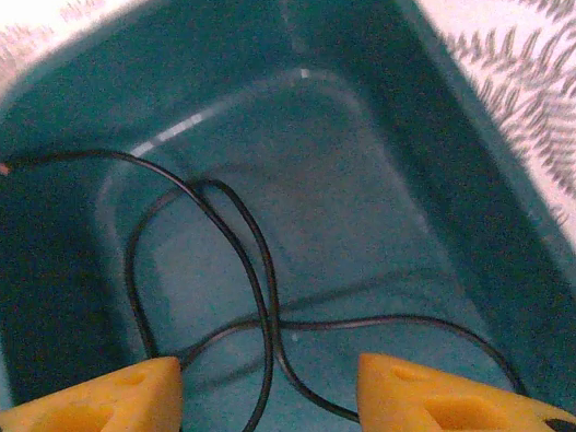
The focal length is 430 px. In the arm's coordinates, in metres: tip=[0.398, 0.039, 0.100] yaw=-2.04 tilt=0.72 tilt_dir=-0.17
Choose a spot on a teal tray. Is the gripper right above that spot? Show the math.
Teal tray: pixel (289, 78)
Where the gripper would land: (318, 352)
Offset right in the picture ≈ -0.007 m
Offset up in the picture ≈ 0.118 m
Picture right, in the arm's axes = (cos(yaw), sin(yaw)) = (cos(-2.04), sin(-2.04)) = (-0.452, -0.892)
Picture up, in the arm's axes = (-sin(yaw), cos(yaw)) = (0.892, -0.452)
Move = offset right × picture right + offset up × picture up = -0.007 × (-0.452, -0.892) + 0.118 × (0.892, -0.452) = (0.108, -0.047) m
New position = tip + move = (0.398, 0.039) + (0.108, -0.047) = (0.506, -0.008) m
Length of the move = √(0.108² + (-0.047)²) = 0.118 m
Lined up (within 0.02 m)? 0.118 ≥ 0.02, so no
